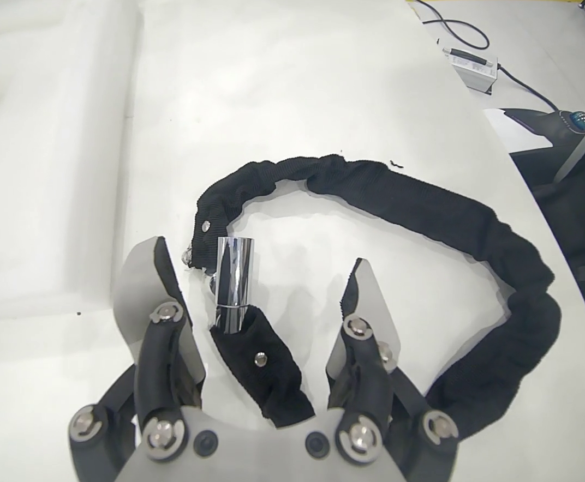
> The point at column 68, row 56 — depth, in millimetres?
172 millimeters
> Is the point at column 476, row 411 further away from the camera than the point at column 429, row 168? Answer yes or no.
No
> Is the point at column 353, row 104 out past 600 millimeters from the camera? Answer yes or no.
No
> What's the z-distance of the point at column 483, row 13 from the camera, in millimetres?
1312 millimeters
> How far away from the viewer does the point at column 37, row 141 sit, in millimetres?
143 millimeters
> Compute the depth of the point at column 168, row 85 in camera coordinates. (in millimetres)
220 millimeters
